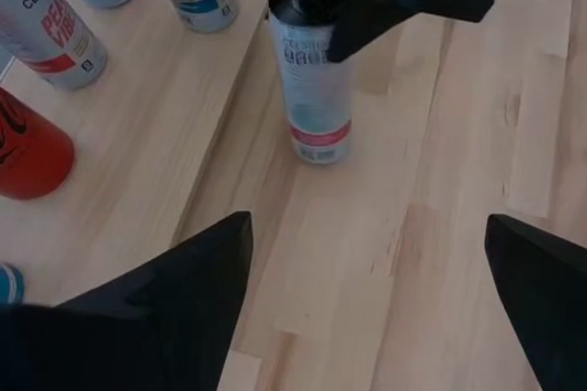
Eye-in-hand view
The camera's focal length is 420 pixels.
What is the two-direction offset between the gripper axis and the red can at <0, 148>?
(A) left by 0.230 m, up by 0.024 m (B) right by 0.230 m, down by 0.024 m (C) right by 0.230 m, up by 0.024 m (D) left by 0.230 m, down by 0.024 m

D

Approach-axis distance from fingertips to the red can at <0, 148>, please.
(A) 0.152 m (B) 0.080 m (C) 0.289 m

A

